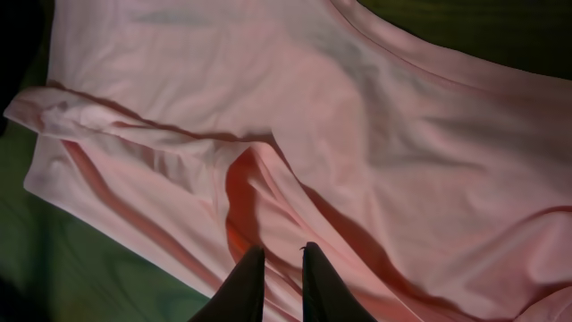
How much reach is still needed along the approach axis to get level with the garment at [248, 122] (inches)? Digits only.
6.3

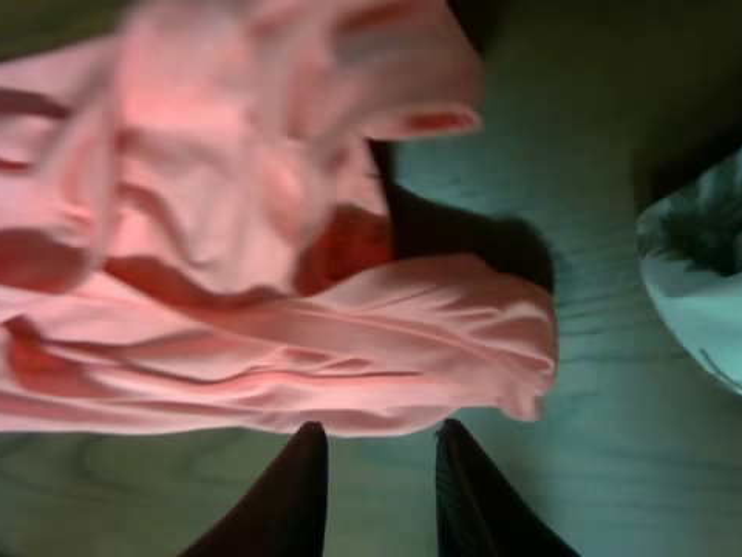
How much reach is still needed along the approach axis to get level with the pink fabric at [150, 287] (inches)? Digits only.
5.1

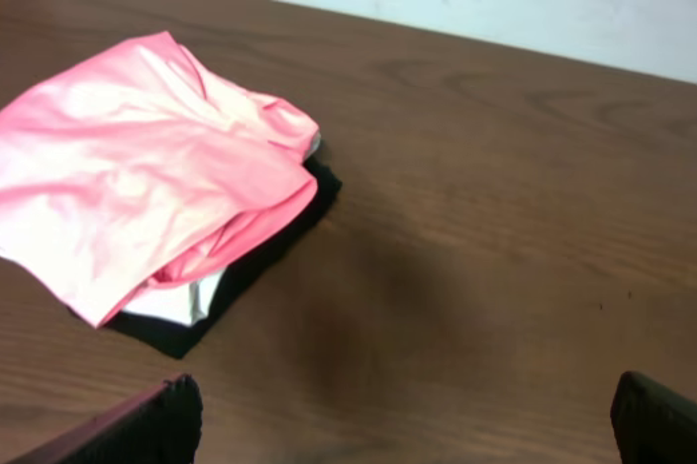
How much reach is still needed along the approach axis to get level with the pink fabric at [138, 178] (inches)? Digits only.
8.5

